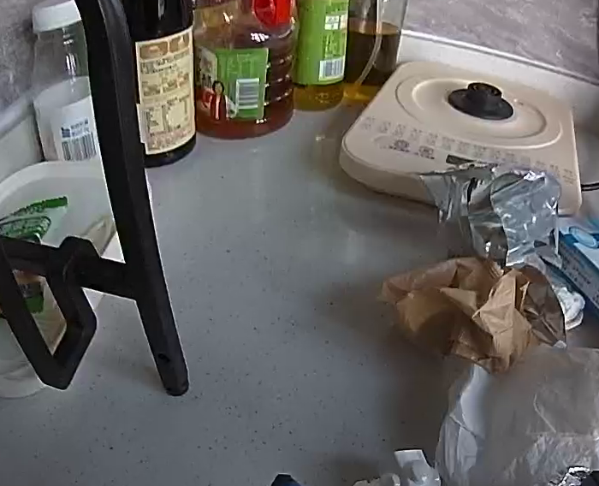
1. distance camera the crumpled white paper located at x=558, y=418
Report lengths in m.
roughly 0.188 m
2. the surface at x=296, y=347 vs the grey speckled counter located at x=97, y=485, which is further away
the surface at x=296, y=347
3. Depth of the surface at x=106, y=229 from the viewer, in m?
roughly 0.299 m
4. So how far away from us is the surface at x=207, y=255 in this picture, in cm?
roughly 31.3 cm
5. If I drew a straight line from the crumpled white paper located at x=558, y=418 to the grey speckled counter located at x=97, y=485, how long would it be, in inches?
roughly 8.0 in
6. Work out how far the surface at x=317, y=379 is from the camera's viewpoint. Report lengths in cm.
roughly 24.5 cm
